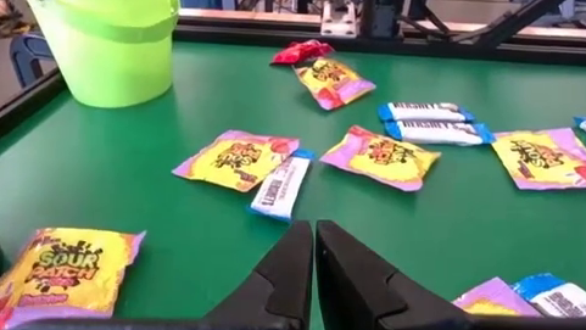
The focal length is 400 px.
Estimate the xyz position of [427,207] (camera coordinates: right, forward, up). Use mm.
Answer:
(98, 294, -32)

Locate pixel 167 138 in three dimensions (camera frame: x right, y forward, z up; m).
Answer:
(-0.117, 0.362, 0.025)

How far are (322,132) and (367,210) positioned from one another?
0.111 m

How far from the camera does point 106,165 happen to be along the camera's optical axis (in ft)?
1.070

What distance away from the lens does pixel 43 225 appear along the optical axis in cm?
26.7

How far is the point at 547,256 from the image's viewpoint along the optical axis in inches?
10.16

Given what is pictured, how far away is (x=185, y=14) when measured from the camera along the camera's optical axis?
2.101 ft

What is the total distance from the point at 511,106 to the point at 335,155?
22.7 cm

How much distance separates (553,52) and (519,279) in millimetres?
412

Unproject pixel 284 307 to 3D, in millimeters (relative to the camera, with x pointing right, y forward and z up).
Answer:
(-1, 60, -22)

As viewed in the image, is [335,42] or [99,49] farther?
[335,42]

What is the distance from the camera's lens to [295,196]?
0.943 ft

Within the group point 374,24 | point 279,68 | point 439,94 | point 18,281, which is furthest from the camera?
point 374,24

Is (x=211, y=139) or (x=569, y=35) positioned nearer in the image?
(x=211, y=139)

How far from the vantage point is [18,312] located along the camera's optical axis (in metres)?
0.199

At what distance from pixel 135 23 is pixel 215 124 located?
117mm

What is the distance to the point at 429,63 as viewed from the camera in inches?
20.61

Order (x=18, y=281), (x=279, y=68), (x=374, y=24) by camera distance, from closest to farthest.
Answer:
(x=18, y=281) → (x=279, y=68) → (x=374, y=24)

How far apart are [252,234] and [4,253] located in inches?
6.33

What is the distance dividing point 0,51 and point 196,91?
330.7cm

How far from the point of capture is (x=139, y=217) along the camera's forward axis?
0.277 meters

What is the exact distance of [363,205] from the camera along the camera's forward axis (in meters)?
0.294

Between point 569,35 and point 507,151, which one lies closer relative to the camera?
point 507,151
